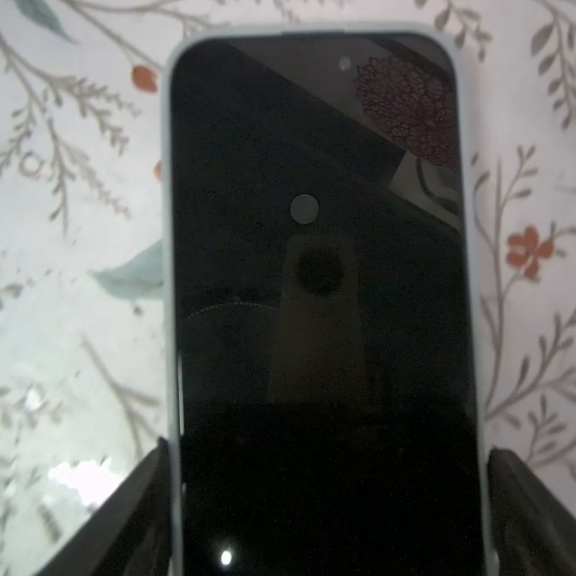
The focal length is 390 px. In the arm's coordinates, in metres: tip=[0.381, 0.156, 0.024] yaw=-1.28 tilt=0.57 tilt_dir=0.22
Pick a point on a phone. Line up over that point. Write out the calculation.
Phone: at (332, 494)
Where the gripper would land: (336, 474)
Gap right in the image ≈ 0.000 m
Gap up in the image ≈ -0.005 m
Image right, in the arm's axes = (cos(yaw), sin(yaw)) = (cos(-1.28), sin(-1.28)) = (0.287, -0.958)
Image up, in the arm's axes = (-sin(yaw), cos(yaw)) = (0.958, 0.287)
Move = gap right * image right + gap up * image up = 0.000 * (0.287, -0.958) + (-0.005) * (0.958, 0.287) = (-0.005, -0.001) m
New position = tip + move = (0.381, 0.156) + (-0.005, -0.001) = (0.376, 0.155) m
Distance to move = sqrt((-0.005)^2 + (-0.001)^2) = 0.005 m
Already lined up (within 0.02 m)? 0.005 < 0.02, so yes
